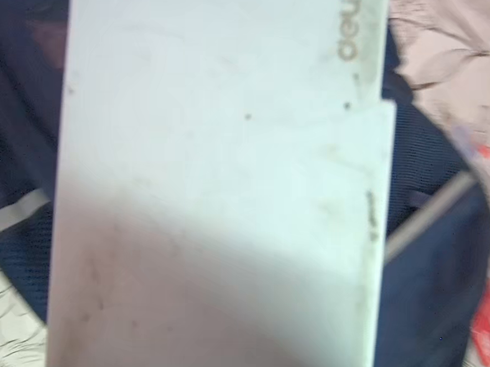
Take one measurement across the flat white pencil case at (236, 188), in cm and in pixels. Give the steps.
Physical span ~ 6.1 cm
Edges: (58, 175), (387, 199)
Span in pixels = sqrt((387 - 58)**2 + (199 - 175)**2) = 330 px
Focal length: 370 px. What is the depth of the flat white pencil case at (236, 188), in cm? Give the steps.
Distance from the camera = focal length * physical span / span in pixels = 370 * 6.1 / 330 = 6.8 cm
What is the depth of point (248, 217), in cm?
6.9
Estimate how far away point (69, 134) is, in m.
0.07
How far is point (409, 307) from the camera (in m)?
0.27
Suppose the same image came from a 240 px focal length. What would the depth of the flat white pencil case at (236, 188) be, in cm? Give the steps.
Distance from the camera = focal length * physical span / span in pixels = 240 * 6.1 / 330 = 4.4 cm
